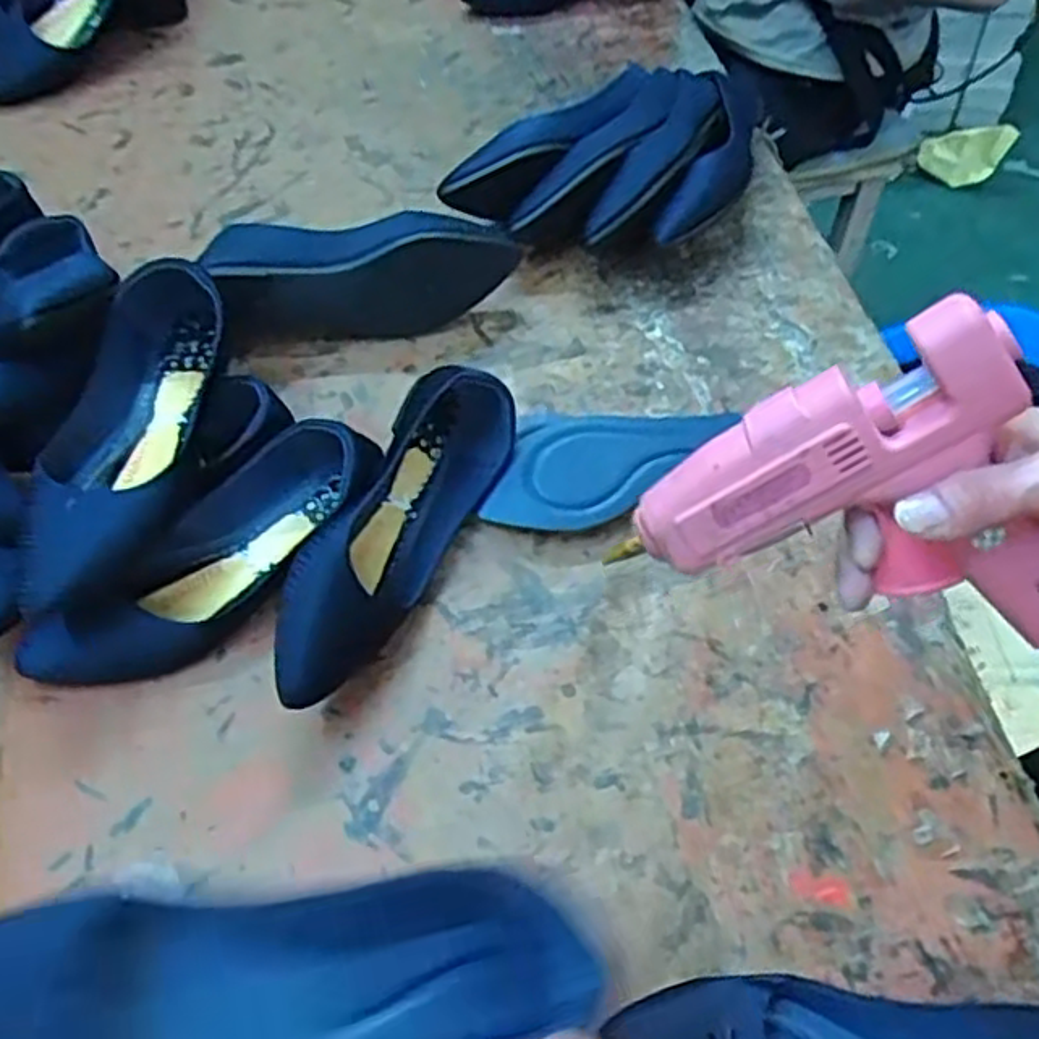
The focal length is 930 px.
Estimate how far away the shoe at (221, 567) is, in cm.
61.9
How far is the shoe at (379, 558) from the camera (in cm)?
61.0
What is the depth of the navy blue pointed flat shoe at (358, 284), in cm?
74.5
